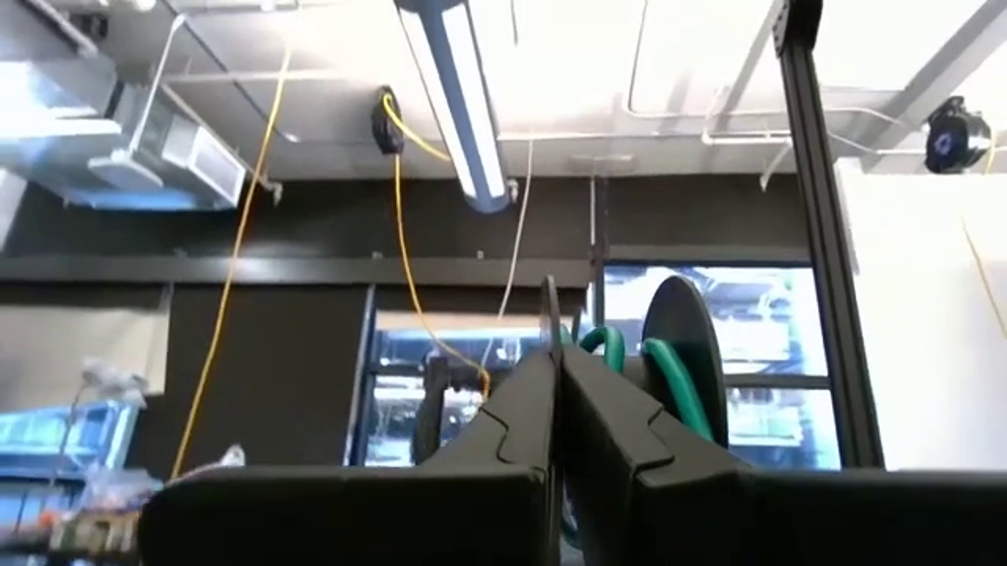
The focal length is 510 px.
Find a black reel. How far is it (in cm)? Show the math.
Pixel: (960, 139)
Opposite edges: (928, 117), (975, 164)
Size in pixels = √((975 - 928)² + (164 - 117)²) = 66 px
Physical size ≈ 30.9 cm
Depth = focal length · physical size / size in pixels = 510 · 30.9 / 66 = 238.8 cm
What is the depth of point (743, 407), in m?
3.425
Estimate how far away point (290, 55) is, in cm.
270.4
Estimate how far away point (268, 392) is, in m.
3.452
